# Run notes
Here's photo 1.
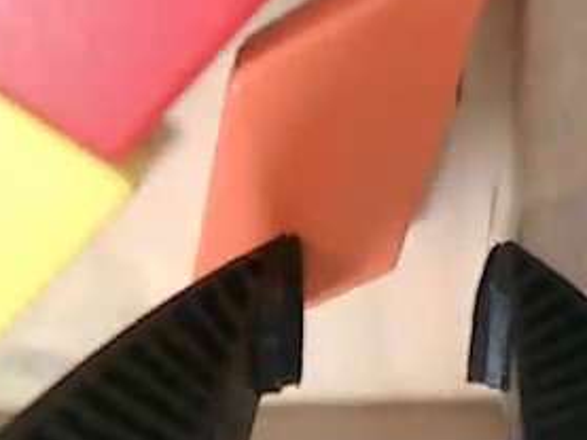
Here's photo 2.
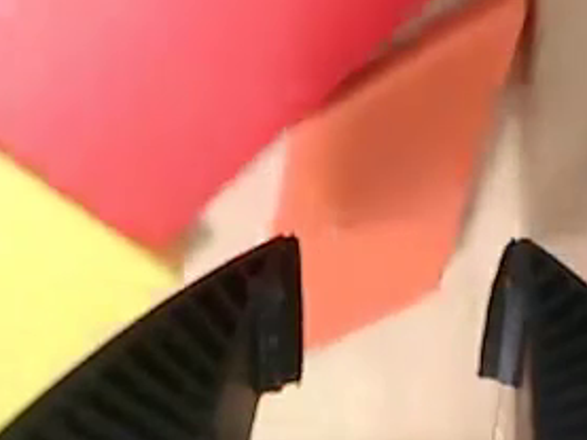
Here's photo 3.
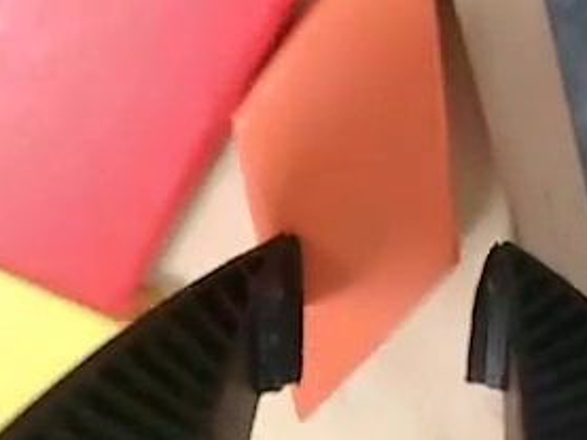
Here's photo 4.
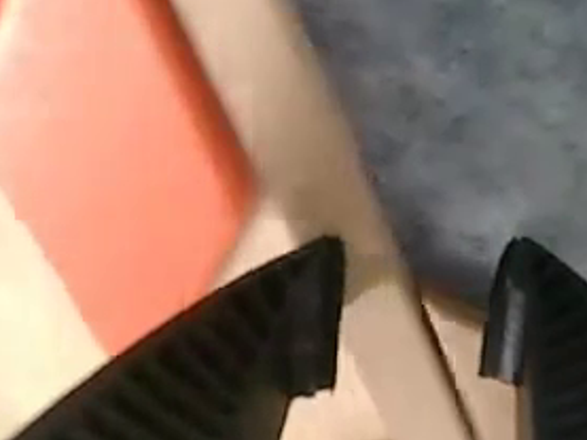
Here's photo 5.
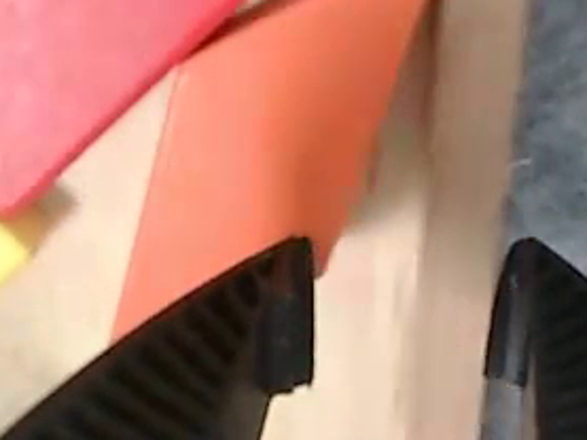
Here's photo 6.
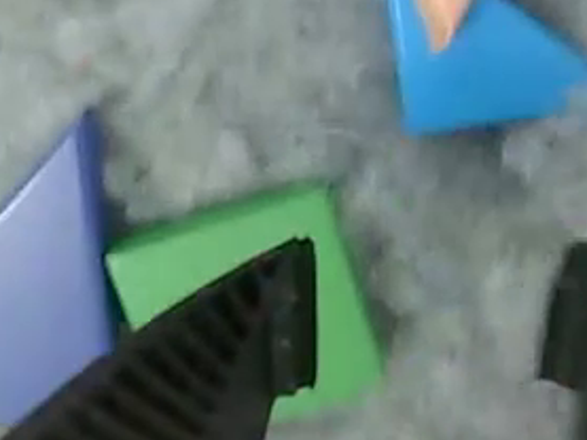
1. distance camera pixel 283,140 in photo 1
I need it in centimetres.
Roughly 11.7 centimeters from the viewpoint.
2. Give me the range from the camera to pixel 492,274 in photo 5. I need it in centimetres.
Its depth is about 13.1 centimeters.
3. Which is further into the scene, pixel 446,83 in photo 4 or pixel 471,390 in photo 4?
Pixel 471,390 in photo 4.
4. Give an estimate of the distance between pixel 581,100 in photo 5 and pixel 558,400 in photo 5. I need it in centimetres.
It's about 4.5 centimeters.
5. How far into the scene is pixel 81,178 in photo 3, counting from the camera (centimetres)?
That's 13.0 centimeters.
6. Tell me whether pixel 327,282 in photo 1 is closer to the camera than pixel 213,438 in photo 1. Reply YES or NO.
NO
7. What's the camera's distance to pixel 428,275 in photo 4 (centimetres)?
11.9 centimeters.
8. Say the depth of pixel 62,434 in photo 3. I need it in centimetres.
The depth is 9.3 centimeters.
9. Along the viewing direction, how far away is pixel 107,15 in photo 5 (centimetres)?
11.6 centimeters.
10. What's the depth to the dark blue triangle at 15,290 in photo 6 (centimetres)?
Close to 15.6 centimeters.
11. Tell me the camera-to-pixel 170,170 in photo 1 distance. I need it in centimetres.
Pixel 170,170 in photo 1 sits about 13.0 centimeters away.
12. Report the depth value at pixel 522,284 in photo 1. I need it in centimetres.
Pixel 522,284 in photo 1 sits about 11.2 centimeters away.
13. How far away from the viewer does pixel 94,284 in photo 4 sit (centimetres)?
Approximately 12.2 centimeters.
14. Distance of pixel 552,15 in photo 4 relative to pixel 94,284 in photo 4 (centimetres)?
I get 6.4 centimeters.
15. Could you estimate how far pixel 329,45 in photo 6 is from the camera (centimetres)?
It's 14.7 centimeters away.
